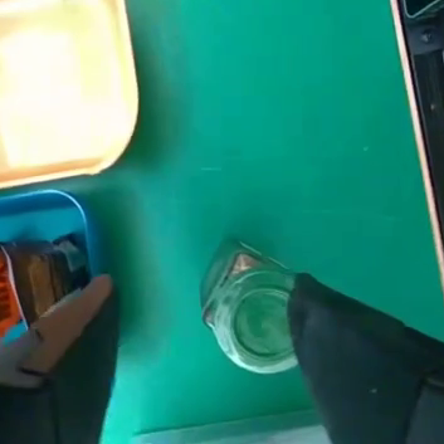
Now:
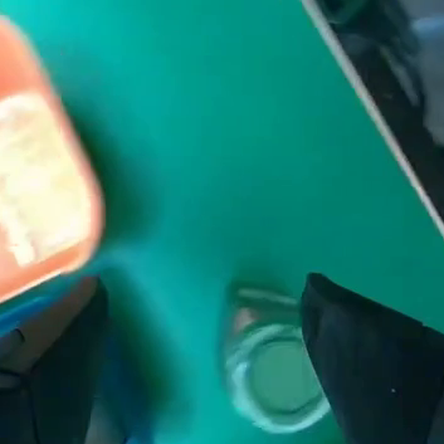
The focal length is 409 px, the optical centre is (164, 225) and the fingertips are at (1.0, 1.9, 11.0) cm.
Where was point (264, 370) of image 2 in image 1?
[248, 311]
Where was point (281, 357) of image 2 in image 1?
[266, 305]
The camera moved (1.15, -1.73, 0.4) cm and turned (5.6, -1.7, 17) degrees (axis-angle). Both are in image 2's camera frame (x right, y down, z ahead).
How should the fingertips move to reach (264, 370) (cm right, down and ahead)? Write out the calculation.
Match in image 1: (248, 311)
Lens distortion: small
With the camera's turn undone = (248, 311) rotated by (-5.6, 1.7, -17) degrees = (291, 323)
Shift in y = 323 - 370 = -47 px
Pixels from centre = 323 - 225 = 98 px
Depth = (focal length * move down - pixels from centre * move ahead) / shift = (409 * (-1.73) - 98 * 0.4) / (-47) = (-707.57 - 39.2) / (-47) = -746.77 / (-47) = 15.9 cm
Right of the camera = (x - centre x) * depth / focal length = (264 - 164) * 15.9 / 409 = 3.9 cm
Down from the camera = (y - centre y) * depth / focal length = (370 - 225) * 15.9 / 409 = 5.6 cm
From the fingertips = (right, down, depth) - fingertips = (3.9, 5.6, 15.9) - (1.0, 1.9, 11.0) = (2.9, 3.7, 4.9) cm
Between the fingers? no
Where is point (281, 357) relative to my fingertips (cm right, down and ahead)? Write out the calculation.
Match in image 1: (266, 305)
Lens distortion: small
With the camera's turn undone = (266, 305) rotated by (-5.6, 1.7, -17) degrees = (307, 311)
Shift in y = 311 - 357 = -46 px
Pixels from centre = 311 - 225 = 86 px
Depth = (focal length * move down - pixels from centre * move ahead) / shift = (409 * (-1.73) - 86 * 0.4) / (-46) = (-707.57 - 34.4) / (-46) = -741.97 / (-46) = 16.1 cm
Right of the camera = (x - centre x) * depth / focal length = (281 - 164) * 16.1 / 409 = 4.6 cm
Down from the camera = (y - centre y) * depth / focal length = (357 - 225) * 16.1 / 409 = 5.2 cm
From the fingertips = (right, down, depth) - fingertips = (4.6, 5.2, 16.1) - (1.0, 1.9, 11.0) = (3.6, 3.3, 5.1) cm
Between the fingers? no
